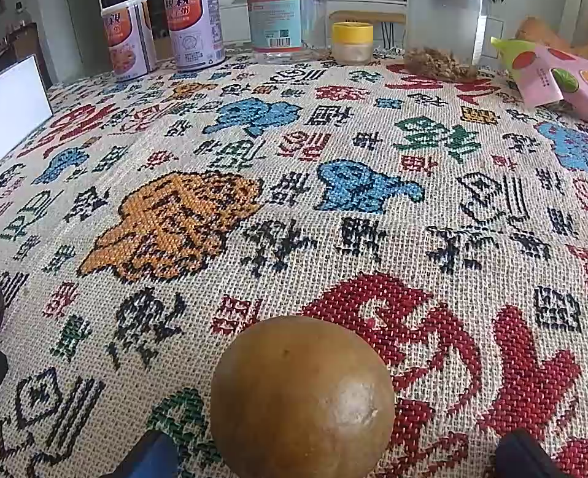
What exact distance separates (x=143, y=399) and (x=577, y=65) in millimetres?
453

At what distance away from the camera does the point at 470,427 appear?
9.8 centimetres

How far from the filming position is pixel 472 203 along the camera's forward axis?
0.18 m

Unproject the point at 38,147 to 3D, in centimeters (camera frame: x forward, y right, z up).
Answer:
(34.6, -28.4, 11.9)

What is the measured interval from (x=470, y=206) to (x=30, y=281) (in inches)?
9.56

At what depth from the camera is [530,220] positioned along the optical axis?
173mm

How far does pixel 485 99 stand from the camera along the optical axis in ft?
1.01

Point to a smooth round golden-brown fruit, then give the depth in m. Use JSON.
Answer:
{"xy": [302, 415], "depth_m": 0.072}

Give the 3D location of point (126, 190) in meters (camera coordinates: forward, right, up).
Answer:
(0.227, -0.108, 0.036)

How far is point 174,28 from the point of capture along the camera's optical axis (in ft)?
1.31

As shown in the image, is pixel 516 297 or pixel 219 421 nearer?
pixel 219 421

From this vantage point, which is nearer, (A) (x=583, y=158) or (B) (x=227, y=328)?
(B) (x=227, y=328)

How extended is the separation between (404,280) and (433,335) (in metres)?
0.03

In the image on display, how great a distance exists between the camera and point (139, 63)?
0.46 meters

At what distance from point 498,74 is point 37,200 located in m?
0.49

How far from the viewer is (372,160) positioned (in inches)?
8.69

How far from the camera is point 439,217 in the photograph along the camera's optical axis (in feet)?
0.58

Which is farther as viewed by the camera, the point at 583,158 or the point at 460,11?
the point at 460,11

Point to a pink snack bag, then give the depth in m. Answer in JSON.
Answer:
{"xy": [583, 85], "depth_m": 0.266}
